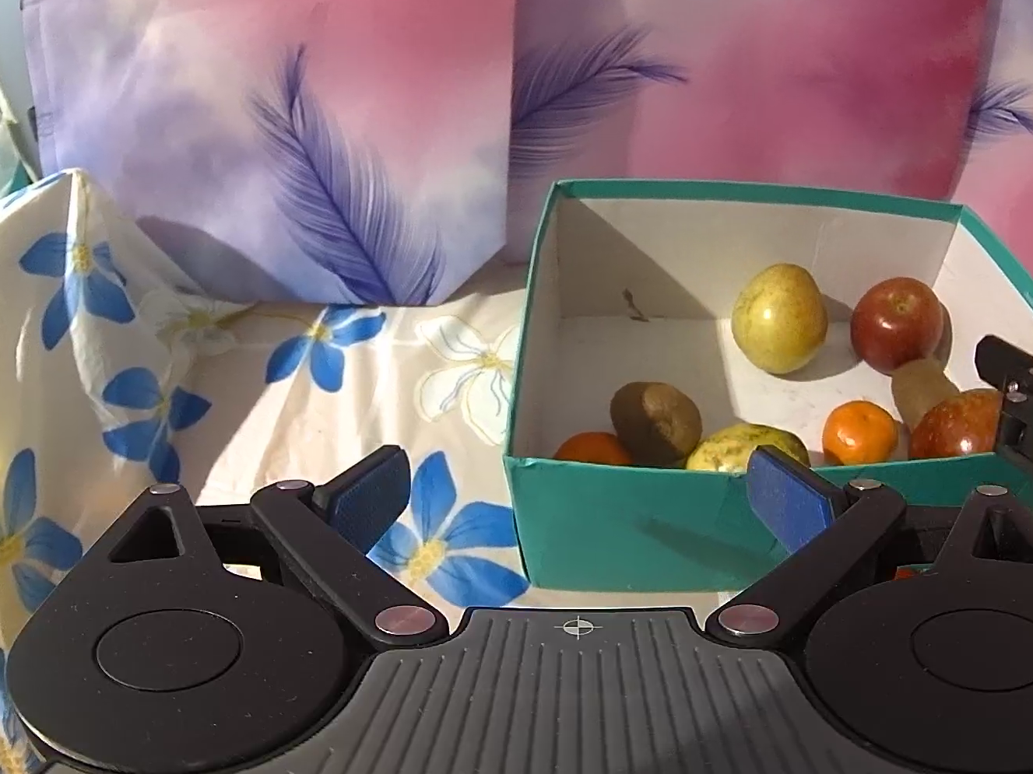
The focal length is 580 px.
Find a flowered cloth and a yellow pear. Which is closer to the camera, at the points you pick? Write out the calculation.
Flowered cloth: at (147, 404), depth: about 29.3 cm
Yellow pear: at (779, 316), depth: about 34.7 cm
Compare the depths: 29.3 < 34.7
Closer: flowered cloth
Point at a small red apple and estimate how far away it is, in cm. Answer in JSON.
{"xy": [896, 324], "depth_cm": 34.2}
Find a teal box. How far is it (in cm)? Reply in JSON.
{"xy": [622, 525], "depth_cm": 21.0}
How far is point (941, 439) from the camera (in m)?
0.237
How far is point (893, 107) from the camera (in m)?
0.409
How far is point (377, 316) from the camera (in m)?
0.420
